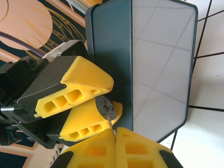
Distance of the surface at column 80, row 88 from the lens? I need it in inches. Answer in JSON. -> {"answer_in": 4}
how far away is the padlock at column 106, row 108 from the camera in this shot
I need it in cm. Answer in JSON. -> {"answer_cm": 12}
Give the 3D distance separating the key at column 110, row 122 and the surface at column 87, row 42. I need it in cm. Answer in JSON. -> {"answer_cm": 10}
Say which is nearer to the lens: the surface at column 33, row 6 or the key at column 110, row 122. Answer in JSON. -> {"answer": "key at column 110, row 122"}
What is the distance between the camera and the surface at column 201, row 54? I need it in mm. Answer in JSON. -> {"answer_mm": 261}
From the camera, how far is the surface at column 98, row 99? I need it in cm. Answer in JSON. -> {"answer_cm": 11}
